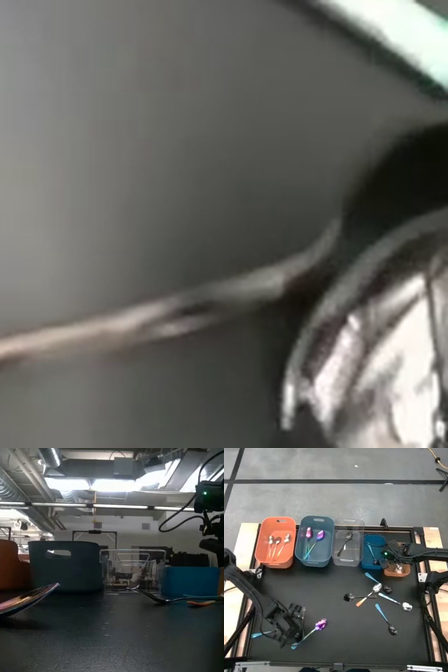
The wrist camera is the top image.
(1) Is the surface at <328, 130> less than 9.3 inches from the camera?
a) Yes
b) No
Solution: a)
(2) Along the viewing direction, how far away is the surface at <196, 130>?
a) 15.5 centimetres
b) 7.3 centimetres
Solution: a)
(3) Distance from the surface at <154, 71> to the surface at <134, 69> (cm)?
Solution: 0.3 centimetres
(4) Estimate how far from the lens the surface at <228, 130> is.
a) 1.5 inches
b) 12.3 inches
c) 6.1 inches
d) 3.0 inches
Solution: c)
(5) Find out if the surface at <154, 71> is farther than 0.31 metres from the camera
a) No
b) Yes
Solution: a)
